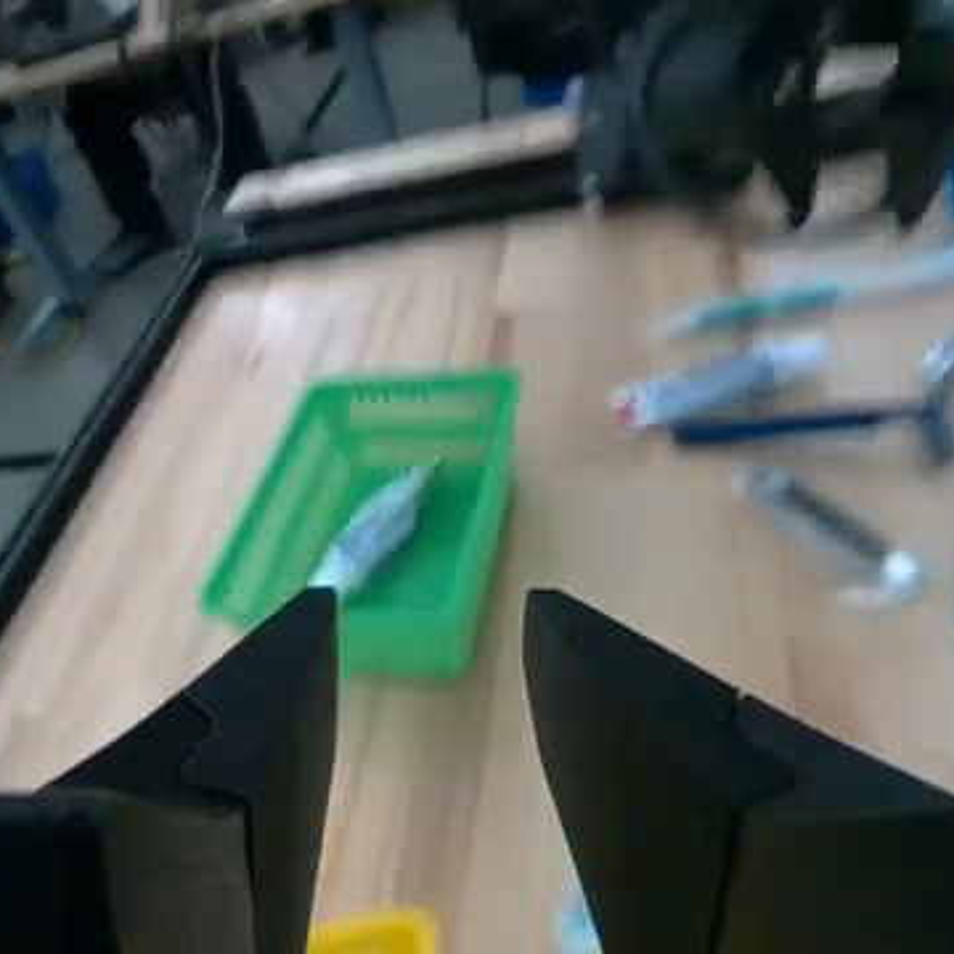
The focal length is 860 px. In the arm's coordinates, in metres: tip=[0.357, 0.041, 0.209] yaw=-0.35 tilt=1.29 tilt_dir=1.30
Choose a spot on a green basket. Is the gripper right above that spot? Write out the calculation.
Green basket: at (377, 425)
Where the gripper would land: below the image
Offset right in the image ~ -0.044 m
Offset up in the image ~ 0.298 m
Image right, in the arm's axes = (cos(yaw), sin(yaw)) = (cos(-0.35), sin(-0.35)) = (0.939, -0.343)
Image up, in the arm's axes = (-sin(yaw), cos(yaw)) = (0.343, 0.939)
Move = offset right * image right + offset up * image up = -0.044 * (0.939, -0.343) + 0.298 * (0.343, 0.939) = (0.061, 0.295) m
Goal = tip + move = (0.357, 0.041) + (0.061, 0.295) = (0.418, 0.336) m
Length of the move = sqrt(0.061**2 + 0.295**2) = 0.301 m
Lined up (within 0.02 m)? 0.301 >= 0.02, so no
